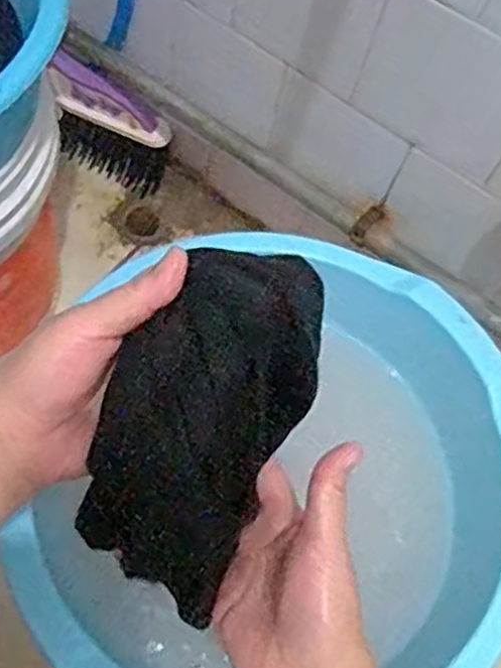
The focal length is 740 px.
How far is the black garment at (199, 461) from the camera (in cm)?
38.0
